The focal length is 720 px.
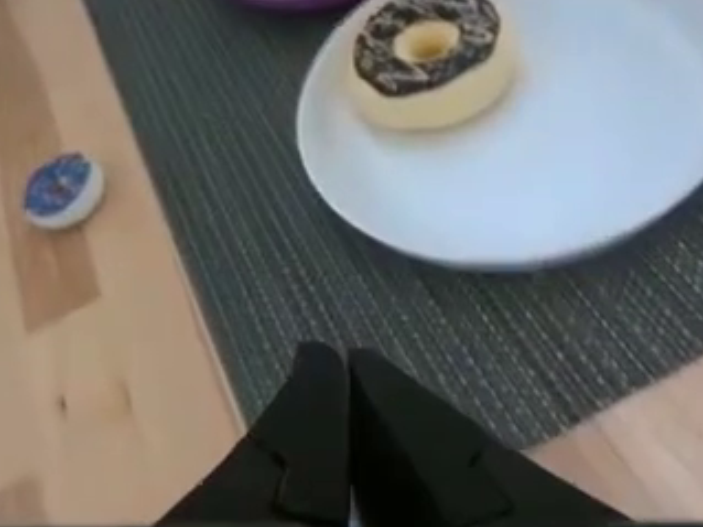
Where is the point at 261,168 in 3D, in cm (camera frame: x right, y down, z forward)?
(-4.9, -5.0, 37.5)

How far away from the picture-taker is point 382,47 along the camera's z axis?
353mm

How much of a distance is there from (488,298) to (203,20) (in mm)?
278

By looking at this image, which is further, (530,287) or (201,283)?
(201,283)

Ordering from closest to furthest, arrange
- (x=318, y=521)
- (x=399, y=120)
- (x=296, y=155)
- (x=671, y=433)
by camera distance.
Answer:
(x=318, y=521), (x=671, y=433), (x=399, y=120), (x=296, y=155)

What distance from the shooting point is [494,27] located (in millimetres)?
336

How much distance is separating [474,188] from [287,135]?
0.11 metres

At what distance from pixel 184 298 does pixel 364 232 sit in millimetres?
94

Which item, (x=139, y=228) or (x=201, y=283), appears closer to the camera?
(x=201, y=283)

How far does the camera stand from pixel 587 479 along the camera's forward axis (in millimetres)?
259

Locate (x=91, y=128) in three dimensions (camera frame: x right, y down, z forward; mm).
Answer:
(-164, -85, 432)

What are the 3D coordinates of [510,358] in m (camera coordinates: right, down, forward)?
(0.061, 0.037, 0.288)

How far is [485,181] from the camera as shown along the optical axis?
328mm

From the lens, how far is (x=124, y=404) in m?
0.32

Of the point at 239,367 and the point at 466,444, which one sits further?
the point at 239,367

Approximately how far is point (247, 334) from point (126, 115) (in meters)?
0.19

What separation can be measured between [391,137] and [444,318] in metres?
0.10

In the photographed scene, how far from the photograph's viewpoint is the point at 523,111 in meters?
0.34

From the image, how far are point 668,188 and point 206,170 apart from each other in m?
0.23

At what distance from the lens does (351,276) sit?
326mm

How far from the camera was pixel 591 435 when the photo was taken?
266mm

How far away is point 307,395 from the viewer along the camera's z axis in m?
0.09

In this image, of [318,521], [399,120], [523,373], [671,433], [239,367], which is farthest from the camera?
[399,120]
